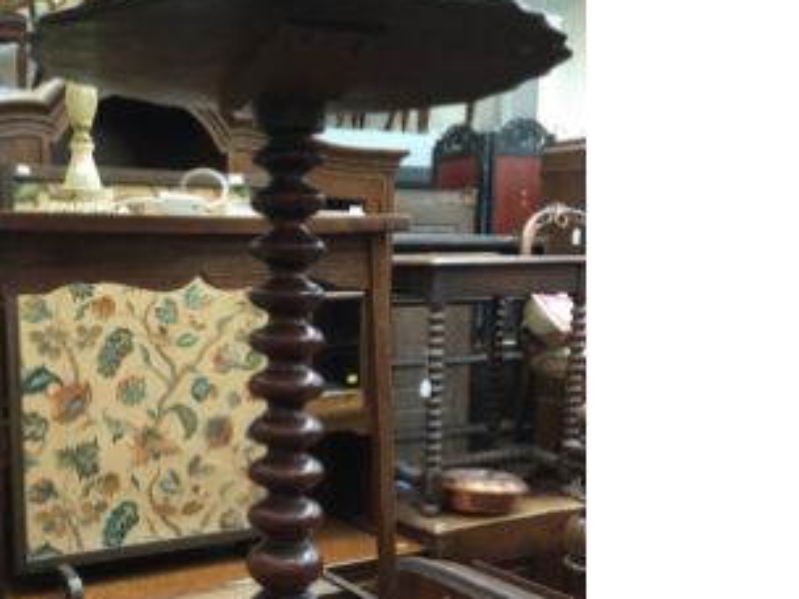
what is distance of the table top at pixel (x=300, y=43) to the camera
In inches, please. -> 46.3 in
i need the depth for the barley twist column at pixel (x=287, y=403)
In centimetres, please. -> 140.4 cm
